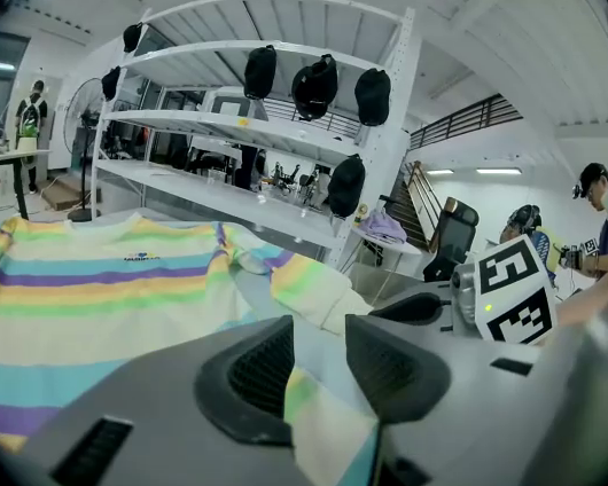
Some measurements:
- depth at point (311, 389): 13 cm
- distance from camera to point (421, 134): 430 cm
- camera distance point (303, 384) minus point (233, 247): -16 cm
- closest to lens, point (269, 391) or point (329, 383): point (269, 391)
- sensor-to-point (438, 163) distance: 425 cm
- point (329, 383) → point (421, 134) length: 672 cm
